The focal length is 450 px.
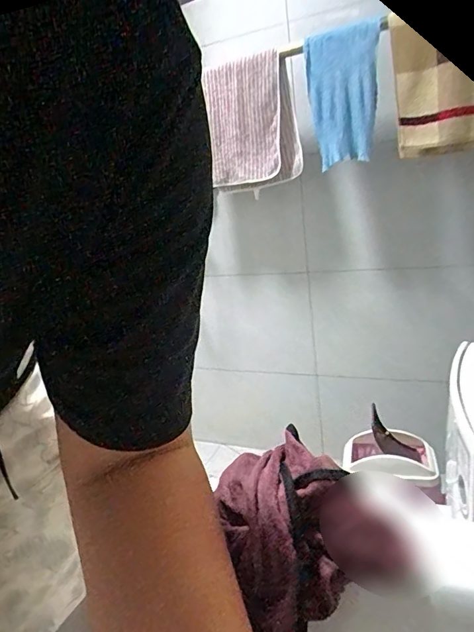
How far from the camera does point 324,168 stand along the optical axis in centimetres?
128.1

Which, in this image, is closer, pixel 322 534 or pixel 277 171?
pixel 322 534

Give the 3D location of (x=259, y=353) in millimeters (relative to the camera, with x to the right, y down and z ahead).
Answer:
(88, 145, 1730)

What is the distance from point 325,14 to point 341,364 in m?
1.064

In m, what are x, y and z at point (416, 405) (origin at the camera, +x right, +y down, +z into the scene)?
(0.577, 0.289, 1.441)

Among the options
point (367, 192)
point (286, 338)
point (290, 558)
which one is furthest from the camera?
point (286, 338)

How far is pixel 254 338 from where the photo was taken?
173.6cm

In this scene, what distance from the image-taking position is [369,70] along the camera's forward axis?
1125 mm

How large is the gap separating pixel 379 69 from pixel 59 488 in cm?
113.9

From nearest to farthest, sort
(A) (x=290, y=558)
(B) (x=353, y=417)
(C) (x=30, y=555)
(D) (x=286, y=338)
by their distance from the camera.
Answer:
(A) (x=290, y=558) → (C) (x=30, y=555) → (B) (x=353, y=417) → (D) (x=286, y=338)

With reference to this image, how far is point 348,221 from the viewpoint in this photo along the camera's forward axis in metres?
1.446

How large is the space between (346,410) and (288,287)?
48.8 cm

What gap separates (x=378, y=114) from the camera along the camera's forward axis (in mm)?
1135

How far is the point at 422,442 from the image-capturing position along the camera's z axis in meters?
1.267

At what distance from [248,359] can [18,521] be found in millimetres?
1317

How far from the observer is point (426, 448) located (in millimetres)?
1252

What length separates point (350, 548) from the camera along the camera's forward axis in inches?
12.04

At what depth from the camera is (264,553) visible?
30.4cm

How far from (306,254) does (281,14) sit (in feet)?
2.327

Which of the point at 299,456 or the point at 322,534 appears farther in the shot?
the point at 299,456

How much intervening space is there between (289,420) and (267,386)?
150 mm

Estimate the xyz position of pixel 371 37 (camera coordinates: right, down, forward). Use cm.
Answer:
(32.6, -67.6, 108.6)

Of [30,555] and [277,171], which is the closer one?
[30,555]
